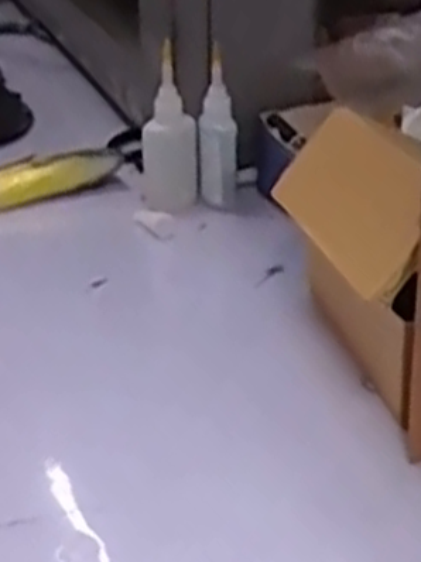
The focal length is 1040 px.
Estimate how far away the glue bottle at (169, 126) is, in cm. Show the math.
Endpoints: (168, 38), (167, 212)
Real size ≈ 14.3 cm
Size in the image = √((168 − 167)² + (212 − 38)²) = 174 px
Depth = focal length × real size / size in the image = 1040 × 14.3 / 174 = 85.5 cm
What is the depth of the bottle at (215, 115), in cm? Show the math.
Endpoints: (218, 43), (217, 207)
Real size ≈ 13.5 cm
Size in the image = √((218 − 217)² + (207 − 43)²) = 164 px
Depth = focal length × real size / size in the image = 1040 × 13.5 / 164 = 85.6 cm
